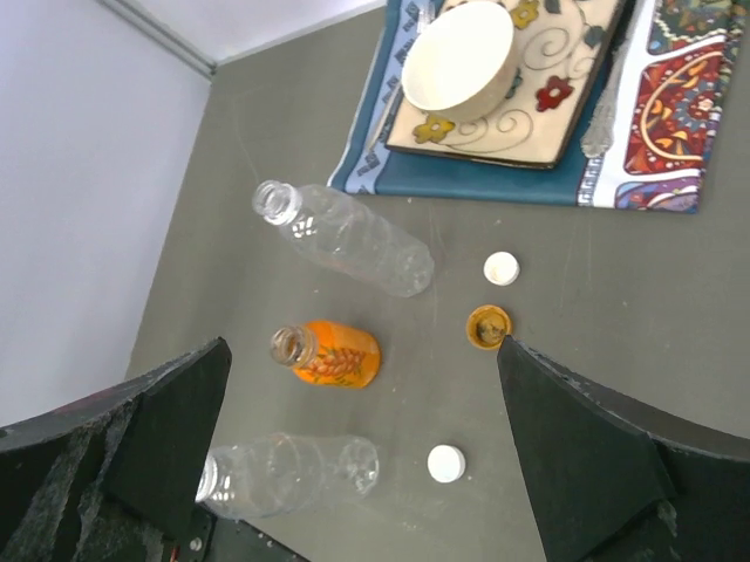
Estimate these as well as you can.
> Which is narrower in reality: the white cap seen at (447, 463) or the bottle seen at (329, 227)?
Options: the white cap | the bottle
the white cap
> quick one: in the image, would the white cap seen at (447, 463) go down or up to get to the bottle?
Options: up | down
up
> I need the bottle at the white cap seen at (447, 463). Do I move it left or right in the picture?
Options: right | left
right
